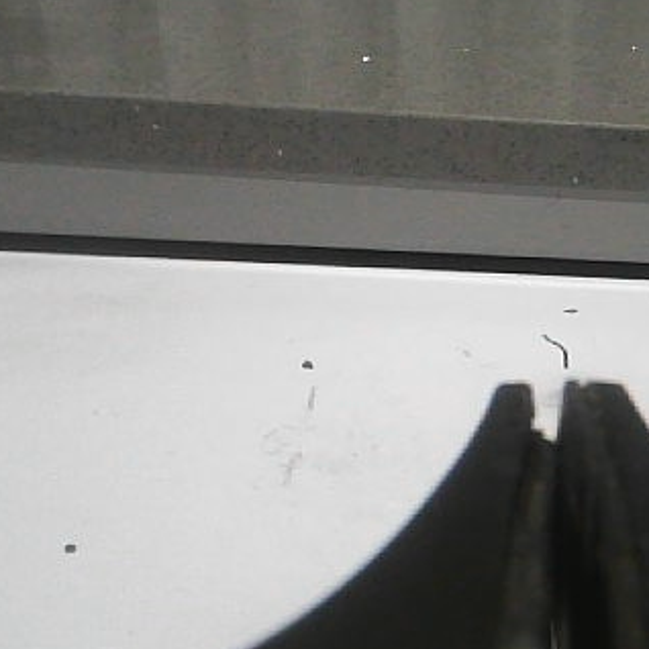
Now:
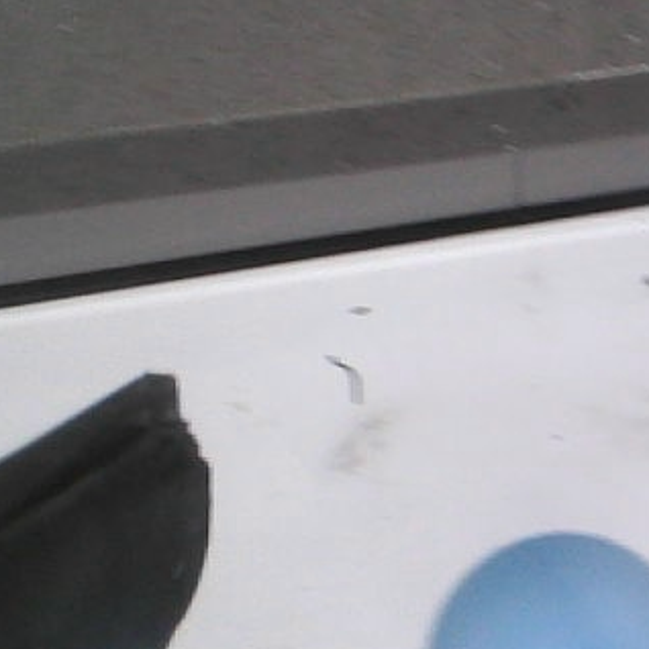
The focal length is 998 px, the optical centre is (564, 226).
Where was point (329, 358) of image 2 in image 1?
[544, 336]
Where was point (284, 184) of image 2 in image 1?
[520, 193]
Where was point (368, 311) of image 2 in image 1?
[576, 312]
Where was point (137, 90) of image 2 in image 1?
[418, 96]
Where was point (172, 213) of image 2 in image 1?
[421, 202]
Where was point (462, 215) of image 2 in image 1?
out of view
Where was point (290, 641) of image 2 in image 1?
hidden
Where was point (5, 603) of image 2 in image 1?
on the gripper
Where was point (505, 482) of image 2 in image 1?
out of view
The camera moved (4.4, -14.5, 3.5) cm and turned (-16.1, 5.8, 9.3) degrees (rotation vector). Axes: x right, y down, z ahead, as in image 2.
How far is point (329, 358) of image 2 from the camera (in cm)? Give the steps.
Match in image 1: (544, 336)
Lens distortion: small
Without the rotation = (544, 336) rotated by (16.1, -5.8, -9.3) degrees = (437, 64)
Disparity in y = 64 - 358 = -294 px
Pixels from centre = 64 - 226 = -162 px
Depth = (focal length * move down - pixels from centre * move ahead) / disparity = (998 * (-14.5) - (-162) * 3.5) / (-294) = (-14471 - (-567)) / (-294) = -13904 / (-294) = 47.3 cm
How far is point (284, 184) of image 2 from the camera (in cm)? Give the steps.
Match in image 1: (520, 193)
Lens distortion: small
Without the rotation = (520, 193) rotated by (16.1, -5.8, -9.3) degrees = (384, -82)
Disparity in y = -82 - 184 = -266 px
Pixels from centre = -82 - 226 = -308 px
Depth = (focal length * move down - pixels from centre * move ahead) / disparity = (998 * (-14.5) - (-308) * 3.5) / (-266) = (-14471 - (-1078)) / (-266) = -13393 / (-266) = 50.3 cm
